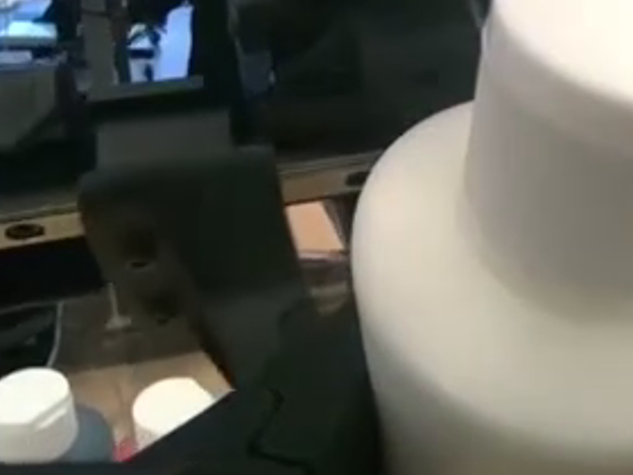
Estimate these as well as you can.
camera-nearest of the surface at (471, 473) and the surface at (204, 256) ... The surface at (471, 473).
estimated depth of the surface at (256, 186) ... 4.8 inches.
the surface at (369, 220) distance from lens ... 3.1 inches.
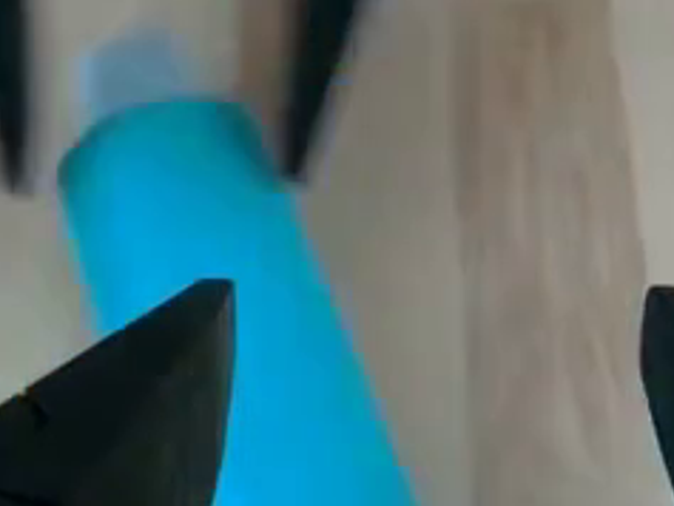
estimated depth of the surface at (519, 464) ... 8.4 inches.
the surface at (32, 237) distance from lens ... 9.2 inches.
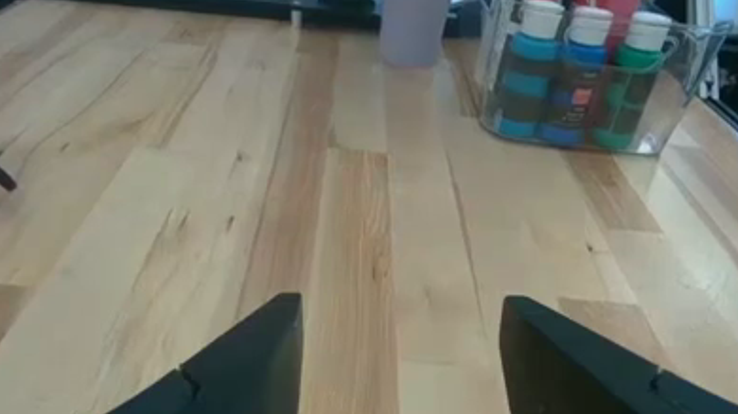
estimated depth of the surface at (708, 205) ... 17.2 inches.
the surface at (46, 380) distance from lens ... 9.8 inches.
